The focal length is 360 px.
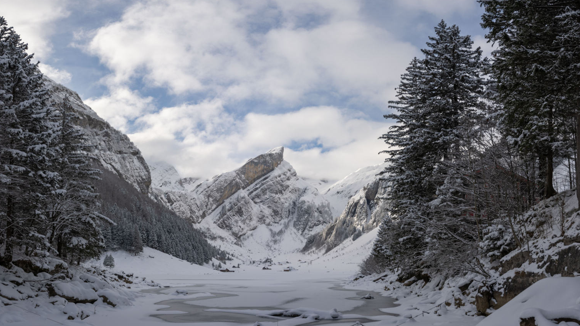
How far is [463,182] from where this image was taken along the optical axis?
49.0 ft

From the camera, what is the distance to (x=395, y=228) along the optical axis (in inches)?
820

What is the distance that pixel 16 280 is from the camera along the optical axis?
12.6 m

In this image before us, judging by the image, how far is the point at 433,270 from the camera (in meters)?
17.3

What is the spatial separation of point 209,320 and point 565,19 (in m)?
14.0

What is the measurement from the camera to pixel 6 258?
13113 millimetres

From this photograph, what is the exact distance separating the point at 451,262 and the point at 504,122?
5.26m

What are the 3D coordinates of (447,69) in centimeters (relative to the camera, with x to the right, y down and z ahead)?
(796, -473, 1881)

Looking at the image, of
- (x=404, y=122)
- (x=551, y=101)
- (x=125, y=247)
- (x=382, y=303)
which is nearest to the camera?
(x=551, y=101)

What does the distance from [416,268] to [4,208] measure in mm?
20434

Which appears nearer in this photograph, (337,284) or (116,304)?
(116,304)

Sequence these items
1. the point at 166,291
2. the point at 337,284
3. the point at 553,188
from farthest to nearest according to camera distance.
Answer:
the point at 337,284 > the point at 166,291 > the point at 553,188

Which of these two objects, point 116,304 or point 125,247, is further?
point 125,247

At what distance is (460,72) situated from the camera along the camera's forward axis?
18.6 meters

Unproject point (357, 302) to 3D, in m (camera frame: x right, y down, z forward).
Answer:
(3.41, 7.05, 18.50)

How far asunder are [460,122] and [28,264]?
63.7 feet

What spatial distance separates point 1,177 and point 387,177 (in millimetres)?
18868

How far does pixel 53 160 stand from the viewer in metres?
17.6

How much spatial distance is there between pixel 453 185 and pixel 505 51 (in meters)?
5.67

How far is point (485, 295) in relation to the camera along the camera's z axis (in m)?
10.8

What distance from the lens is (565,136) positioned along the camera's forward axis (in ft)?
44.3

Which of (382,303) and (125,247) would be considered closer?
(382,303)

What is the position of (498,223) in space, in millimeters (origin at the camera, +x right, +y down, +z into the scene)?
(7309, 2120, 13185)
